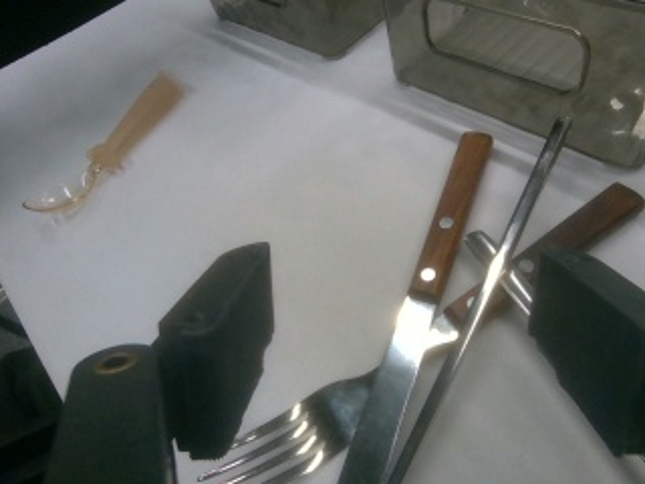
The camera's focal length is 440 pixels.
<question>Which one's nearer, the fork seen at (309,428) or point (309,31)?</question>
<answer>The fork seen at (309,428) is closer to the camera.</answer>
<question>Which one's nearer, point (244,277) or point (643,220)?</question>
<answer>Point (244,277) is closer to the camera.</answer>
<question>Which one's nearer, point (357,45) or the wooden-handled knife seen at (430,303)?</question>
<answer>The wooden-handled knife seen at (430,303) is closer to the camera.</answer>
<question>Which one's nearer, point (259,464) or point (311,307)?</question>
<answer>Point (259,464) is closer to the camera.</answer>
